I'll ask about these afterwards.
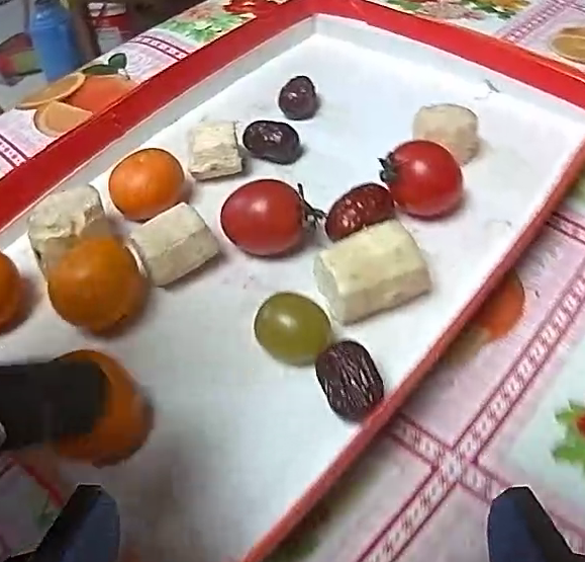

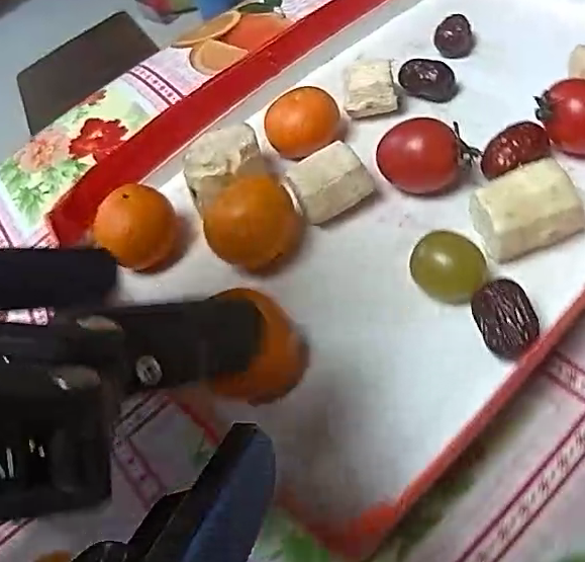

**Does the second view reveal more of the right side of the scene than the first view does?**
no

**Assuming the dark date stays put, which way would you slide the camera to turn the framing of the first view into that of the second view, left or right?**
left

